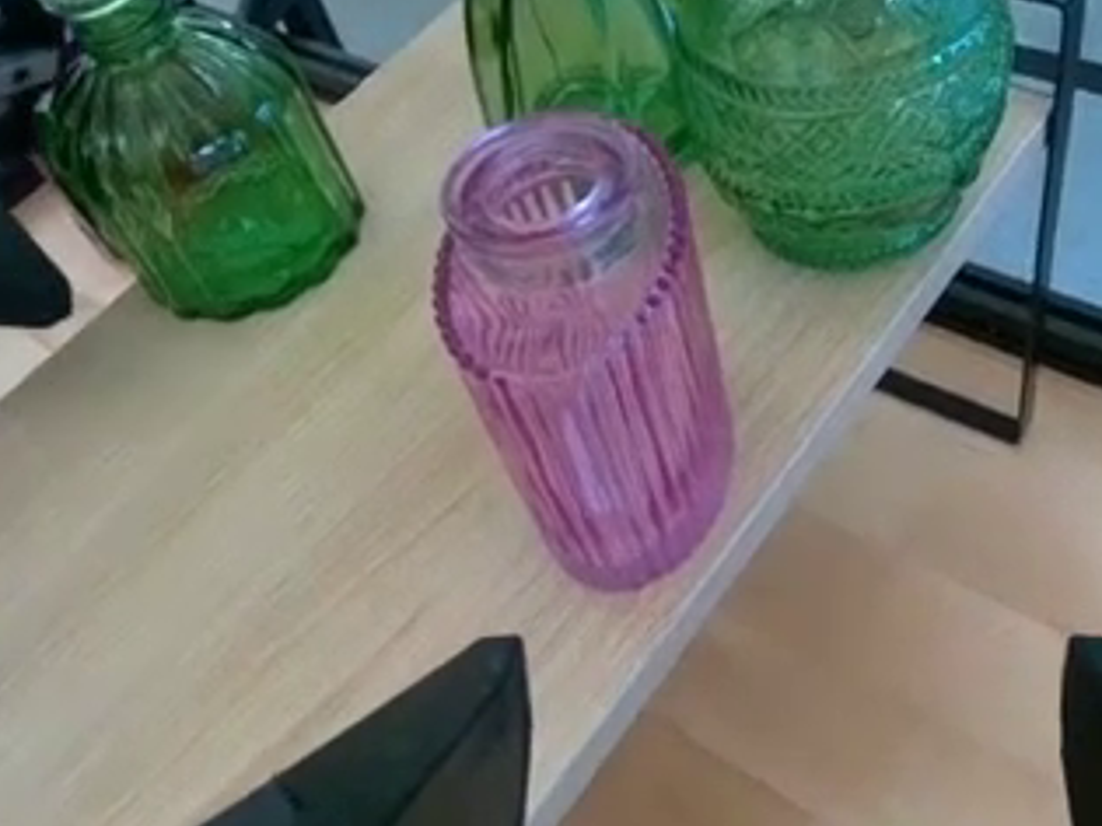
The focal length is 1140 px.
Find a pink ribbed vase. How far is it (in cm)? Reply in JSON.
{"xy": [568, 285], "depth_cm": 18.5}
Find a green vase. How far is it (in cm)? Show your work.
Position in the image: (194, 162)
Endpoints: (70, 201), (286, 57)
Span in the image = √((286 − 70)² + (201 − 57)²) = 260 px
Physical span ≈ 6.5 cm
Depth = focal length × physical span / span in the image = 1140 × 6.5 / 260 = 28.5 cm
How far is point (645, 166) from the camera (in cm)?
19.4
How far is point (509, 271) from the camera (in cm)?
18.6
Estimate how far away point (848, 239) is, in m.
0.263
